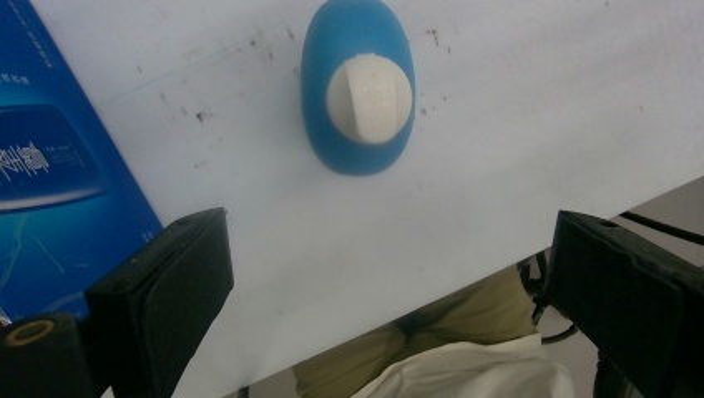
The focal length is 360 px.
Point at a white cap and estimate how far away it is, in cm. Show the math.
Pixel: (371, 95)
Endpoints: (350, 138), (389, 61)
Apparent span = √((389 - 350)² + (138 - 61)²) = 86 px
Physical span ≈ 3.2 cm
Depth = focal length × physical span / apparent span = 360 × 3.2 / 86 = 13.4 cm
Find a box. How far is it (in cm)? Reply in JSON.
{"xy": [78, 221], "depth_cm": 22.5}
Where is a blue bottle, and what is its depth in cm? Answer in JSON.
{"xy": [357, 78], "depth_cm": 13.0}
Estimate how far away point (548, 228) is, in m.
0.371
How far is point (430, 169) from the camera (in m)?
0.341
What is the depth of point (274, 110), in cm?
31.1
